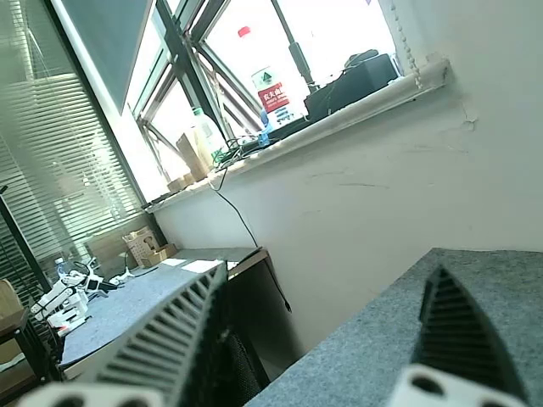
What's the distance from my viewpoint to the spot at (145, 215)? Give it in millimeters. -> It's about 2424 mm away.
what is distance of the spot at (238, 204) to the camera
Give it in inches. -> Somewhere near 51.6 in.
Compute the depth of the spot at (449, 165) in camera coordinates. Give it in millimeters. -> About 588 mm from the camera.
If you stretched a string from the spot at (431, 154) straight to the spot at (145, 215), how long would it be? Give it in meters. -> Just about 2.098 m.
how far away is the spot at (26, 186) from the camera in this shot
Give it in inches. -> Maybe 86.8 in.
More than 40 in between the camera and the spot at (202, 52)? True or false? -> true
